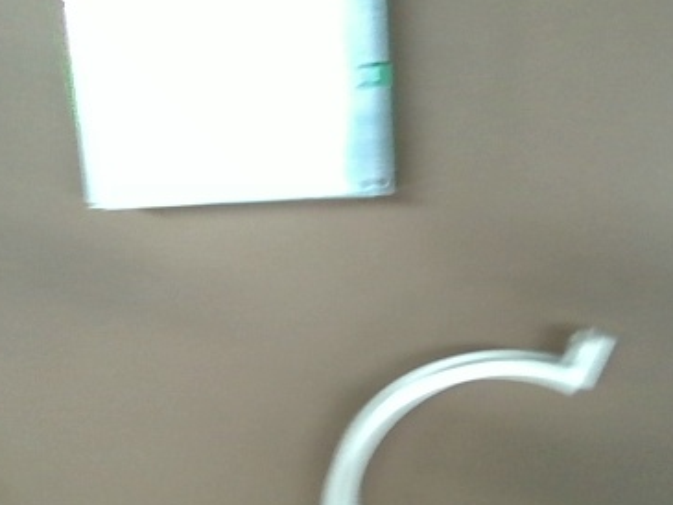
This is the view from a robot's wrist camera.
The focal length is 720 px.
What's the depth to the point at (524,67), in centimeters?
32.5

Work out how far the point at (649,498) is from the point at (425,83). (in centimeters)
22.8

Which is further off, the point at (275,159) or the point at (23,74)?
point at (23,74)

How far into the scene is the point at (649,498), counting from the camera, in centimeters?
34.2

